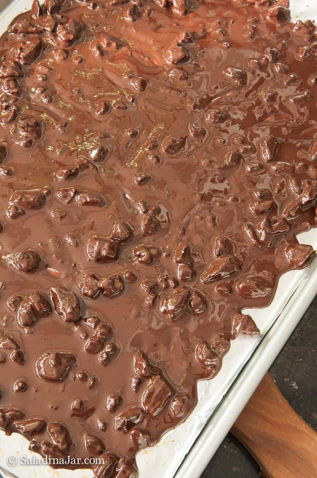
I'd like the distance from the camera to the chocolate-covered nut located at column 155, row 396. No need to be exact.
0.43m
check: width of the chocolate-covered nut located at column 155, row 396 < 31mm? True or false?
true
